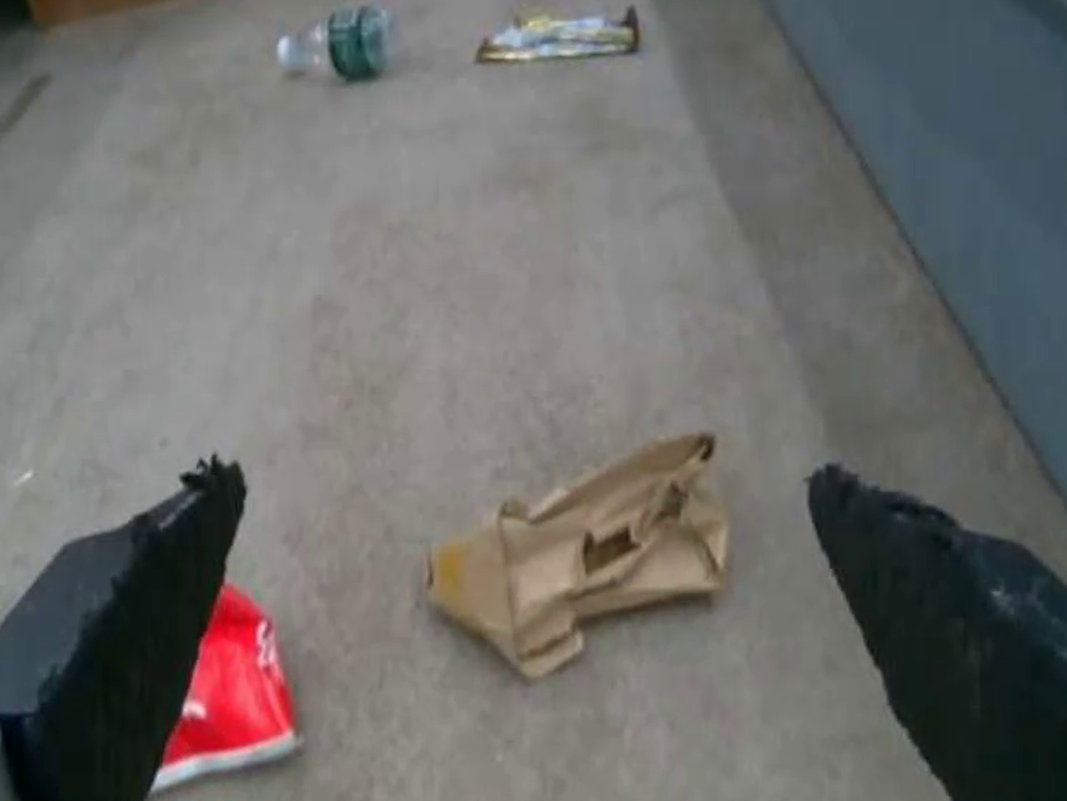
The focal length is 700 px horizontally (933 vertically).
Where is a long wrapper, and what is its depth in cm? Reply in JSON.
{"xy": [559, 33], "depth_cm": 87.3}
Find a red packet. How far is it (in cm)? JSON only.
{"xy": [231, 689], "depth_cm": 38.4}
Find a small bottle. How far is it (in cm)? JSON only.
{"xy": [336, 44], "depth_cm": 87.9}
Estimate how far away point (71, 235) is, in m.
0.795
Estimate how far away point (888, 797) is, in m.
0.334
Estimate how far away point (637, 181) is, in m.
0.672
